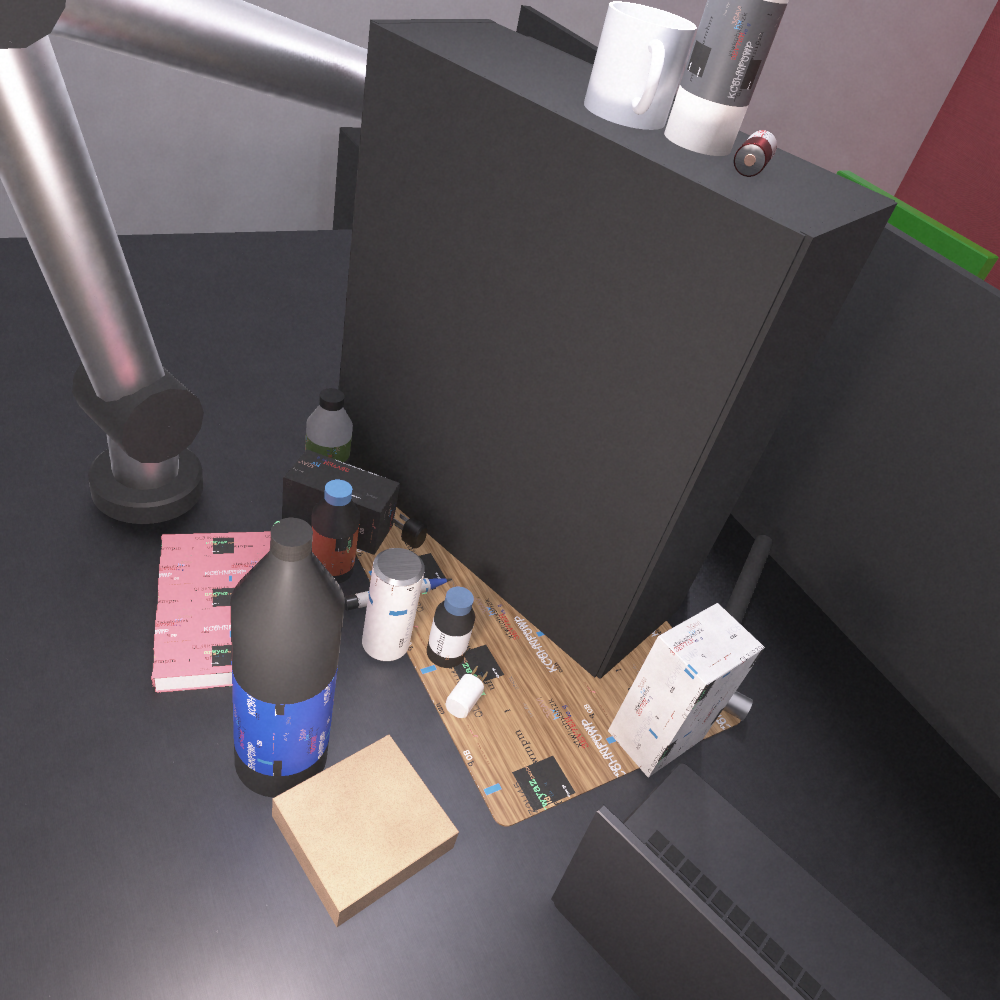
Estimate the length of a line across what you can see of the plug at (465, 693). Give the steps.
True span ≈ 4.9 cm
Edge pixels: (452, 714), (478, 675)
Apparent span = sqrt((478 - 452)^2 + (714 - 675)^2) = 47 px
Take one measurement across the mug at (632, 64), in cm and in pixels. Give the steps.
True span ≈ 7.3 cm
Edge pixels: (596, 54), (679, 78)
Apparent span = sqrt((679 - 596)^2 + (78 - 54)^2) = 86 px
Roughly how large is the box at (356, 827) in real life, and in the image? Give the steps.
True span ≈ 12.8 cm
Edge pixels: (301, 865), (423, 782)
Apparent span = sqrt((423 - 301)^2 + (865 - 782)^2) = 148 px
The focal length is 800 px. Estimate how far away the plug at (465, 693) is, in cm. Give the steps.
Depth = focal length * true span / apparent span = 800 * 4.9 / 47 = 83.4 cm
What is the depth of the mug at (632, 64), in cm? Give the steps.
Depth = focal length * true span / apparent span = 800 * 7.3 / 86 = 67.9 cm
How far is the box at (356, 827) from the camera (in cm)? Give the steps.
Depth = focal length * true span / apparent span = 800 * 12.8 / 148 = 69.2 cm
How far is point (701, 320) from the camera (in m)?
0.663
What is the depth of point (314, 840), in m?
0.701
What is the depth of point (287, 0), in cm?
261.1
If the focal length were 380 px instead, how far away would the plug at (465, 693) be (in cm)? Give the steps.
Depth = focal length * true span / apparent span = 380 * 4.9 / 47 = 39.6 cm
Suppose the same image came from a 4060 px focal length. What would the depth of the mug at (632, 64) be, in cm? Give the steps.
Depth = focal length * true span / apparent span = 4060 * 7.3 / 86 = 344.6 cm
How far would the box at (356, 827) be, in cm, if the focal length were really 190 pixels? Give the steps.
Depth = focal length * true span / apparent span = 190 * 12.8 / 148 = 16.4 cm
